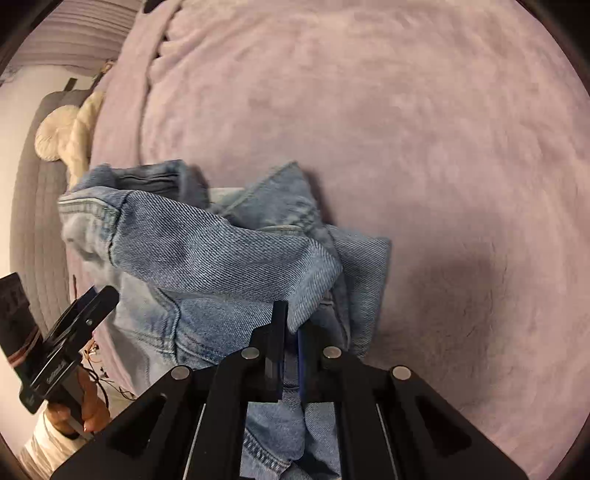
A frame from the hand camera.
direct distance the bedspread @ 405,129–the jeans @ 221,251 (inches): 5.2
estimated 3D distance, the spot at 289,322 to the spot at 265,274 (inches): 1.2
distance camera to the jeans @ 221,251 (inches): 4.6
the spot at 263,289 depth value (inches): 4.8
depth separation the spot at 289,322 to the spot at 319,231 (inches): 1.0
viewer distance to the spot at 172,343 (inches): 5.4
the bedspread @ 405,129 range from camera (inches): 4.4
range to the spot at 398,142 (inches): 4.5
